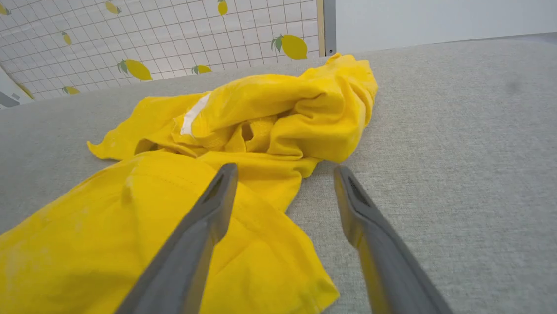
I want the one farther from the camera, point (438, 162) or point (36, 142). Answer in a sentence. The more distant is point (36, 142).
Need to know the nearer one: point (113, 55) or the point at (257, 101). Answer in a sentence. The point at (257, 101) is closest.
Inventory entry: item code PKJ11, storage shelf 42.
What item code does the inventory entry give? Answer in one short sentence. The item code is PKJ11.
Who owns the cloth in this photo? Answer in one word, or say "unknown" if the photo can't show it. Unknown
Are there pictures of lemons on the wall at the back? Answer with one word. Yes
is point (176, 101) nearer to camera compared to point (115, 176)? no
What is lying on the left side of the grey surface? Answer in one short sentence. It is a crumpled piece of yellow fabric.
